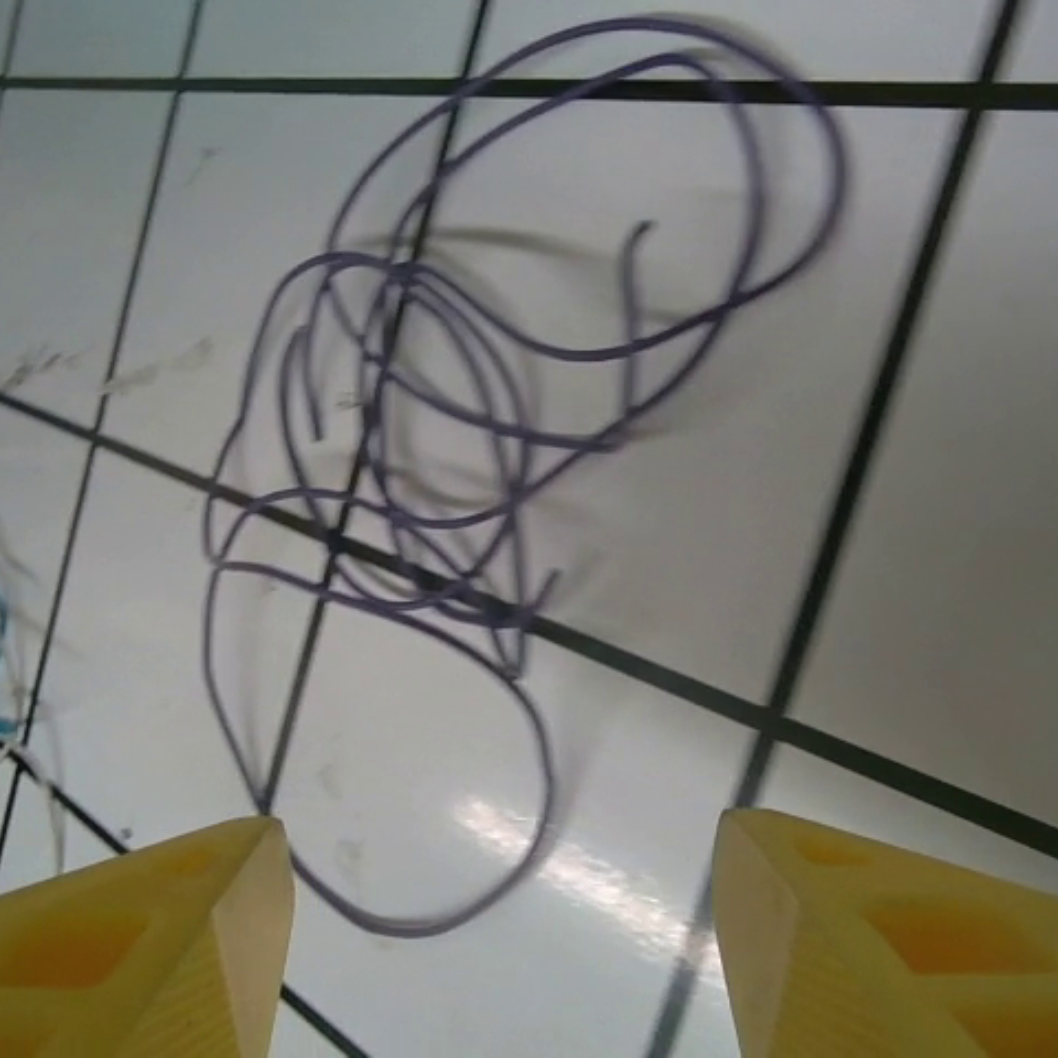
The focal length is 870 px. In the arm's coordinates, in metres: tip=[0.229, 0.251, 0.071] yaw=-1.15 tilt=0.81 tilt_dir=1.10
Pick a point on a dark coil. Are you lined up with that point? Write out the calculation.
Dark coil: at (439, 474)
Spot straight below the gripper: (705, 783)
Error right in the image ≈ -0.052 m
Error up in the image ≈ 0.060 m
Image right, in the arm's axes = (cos(yaw), sin(yaw)) = (cos(-1.15), sin(-1.15)) = (0.408, -0.913)
Image up, in the arm's axes = (-sin(yaw), cos(yaw)) = (0.913, 0.408)
Move = error right × image right + error up × image up = -0.052 × (0.408, -0.913) + 0.060 × (0.913, 0.408) = (0.034, 0.072) m
Goal = tip + move = (0.229, 0.251) + (0.034, 0.072) = (0.263, 0.323) m
Distance to move = √(0.034² + 0.072²) = 0.080 m
Lined up (within 0.02 m)? 0.080 ≥ 0.02, so no
